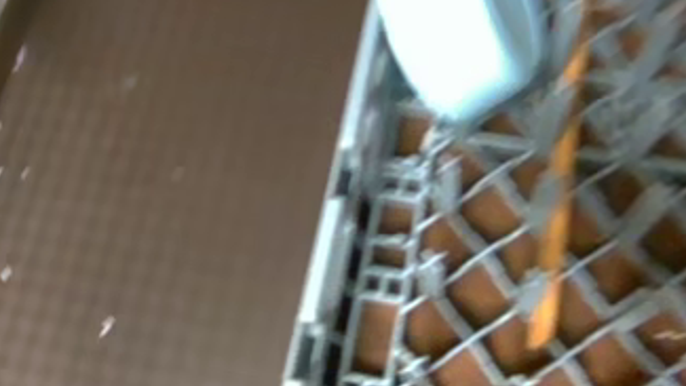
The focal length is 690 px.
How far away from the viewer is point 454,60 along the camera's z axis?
0.369m

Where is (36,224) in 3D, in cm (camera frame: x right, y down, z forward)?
(-22.1, 2.3, 48.5)

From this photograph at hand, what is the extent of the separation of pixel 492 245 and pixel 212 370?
194 mm

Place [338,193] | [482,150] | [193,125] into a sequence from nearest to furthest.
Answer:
1. [338,193]
2. [482,150]
3. [193,125]

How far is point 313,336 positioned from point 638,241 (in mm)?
212

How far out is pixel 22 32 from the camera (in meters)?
0.545

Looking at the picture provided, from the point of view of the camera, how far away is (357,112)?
1.224 ft

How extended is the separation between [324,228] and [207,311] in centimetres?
13.7

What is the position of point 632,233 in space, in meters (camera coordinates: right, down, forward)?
(0.174, 0.024, 0.418)

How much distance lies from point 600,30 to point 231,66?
260mm

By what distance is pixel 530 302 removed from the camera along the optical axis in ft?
1.340

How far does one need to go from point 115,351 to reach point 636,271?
0.334 metres

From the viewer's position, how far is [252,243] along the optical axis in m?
0.459

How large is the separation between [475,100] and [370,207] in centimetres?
9.9

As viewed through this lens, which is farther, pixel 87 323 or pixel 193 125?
pixel 193 125

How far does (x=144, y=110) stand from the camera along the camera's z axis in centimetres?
50.5

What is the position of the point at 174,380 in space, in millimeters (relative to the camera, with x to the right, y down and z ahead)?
(-109, 121, 435)

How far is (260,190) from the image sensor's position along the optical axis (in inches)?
18.54

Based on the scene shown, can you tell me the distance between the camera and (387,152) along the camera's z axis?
0.450 meters

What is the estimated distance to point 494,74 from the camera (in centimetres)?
37.5

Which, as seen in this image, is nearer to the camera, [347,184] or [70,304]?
[347,184]

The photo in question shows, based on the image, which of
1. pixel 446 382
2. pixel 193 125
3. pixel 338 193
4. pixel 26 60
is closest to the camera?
pixel 338 193

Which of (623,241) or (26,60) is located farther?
(26,60)
